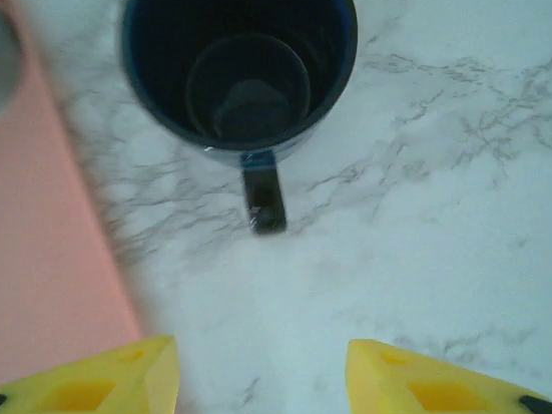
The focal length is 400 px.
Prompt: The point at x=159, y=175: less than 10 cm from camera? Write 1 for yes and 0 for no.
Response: 0

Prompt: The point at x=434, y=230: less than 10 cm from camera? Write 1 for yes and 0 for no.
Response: 0

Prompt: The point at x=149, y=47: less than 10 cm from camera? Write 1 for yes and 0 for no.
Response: 0

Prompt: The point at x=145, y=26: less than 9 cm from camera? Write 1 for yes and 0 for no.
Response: 0

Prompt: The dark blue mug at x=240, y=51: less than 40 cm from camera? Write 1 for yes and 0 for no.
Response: 1

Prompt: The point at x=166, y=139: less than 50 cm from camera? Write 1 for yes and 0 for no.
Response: 1

